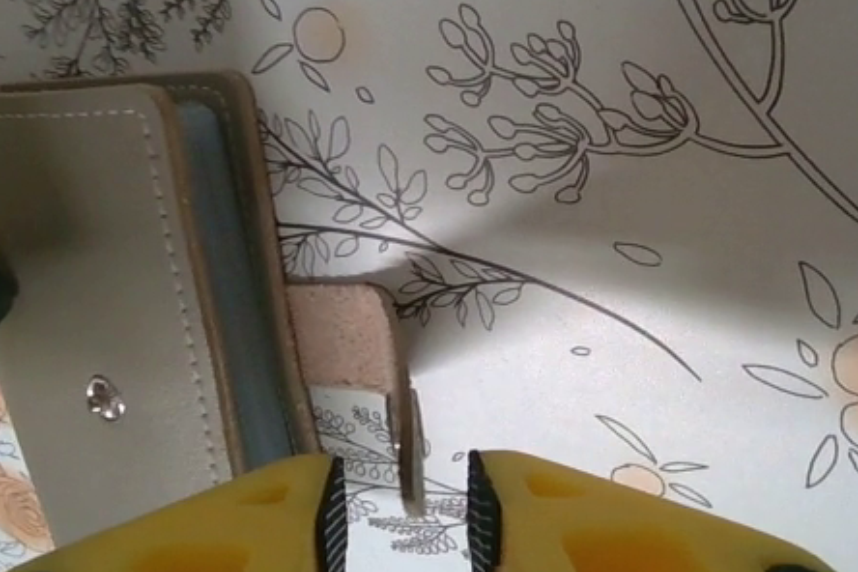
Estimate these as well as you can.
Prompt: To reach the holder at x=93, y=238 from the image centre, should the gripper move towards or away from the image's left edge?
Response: Towards

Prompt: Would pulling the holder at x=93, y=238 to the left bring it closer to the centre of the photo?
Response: No

